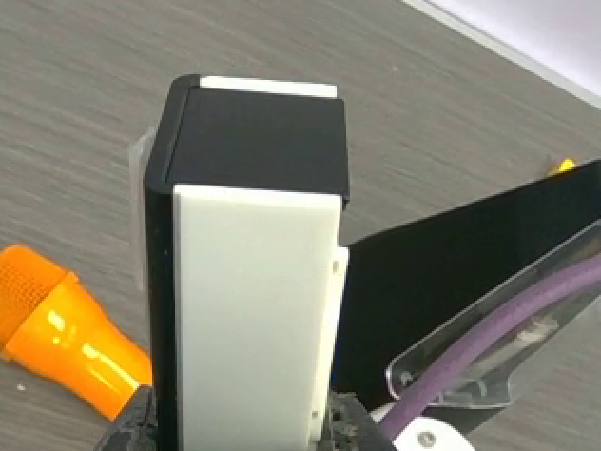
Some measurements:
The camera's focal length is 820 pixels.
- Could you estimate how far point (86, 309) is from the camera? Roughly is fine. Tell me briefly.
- By my estimate, point (86, 309) is 36 centimetres from the camera.
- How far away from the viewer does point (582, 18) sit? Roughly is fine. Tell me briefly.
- Looking through the camera, point (582, 18) is about 69 centimetres away.
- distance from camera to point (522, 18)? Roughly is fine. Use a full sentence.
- From where the picture was taken, point (522, 18) is about 70 centimetres away.
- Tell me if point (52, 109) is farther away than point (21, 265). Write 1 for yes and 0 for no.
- 1
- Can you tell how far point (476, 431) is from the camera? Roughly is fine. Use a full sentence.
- From the viewpoint of this photo, point (476, 431) is 49 centimetres away.
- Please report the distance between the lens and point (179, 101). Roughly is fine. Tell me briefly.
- Along the camera's viewing axis, point (179, 101) is 10 centimetres out.
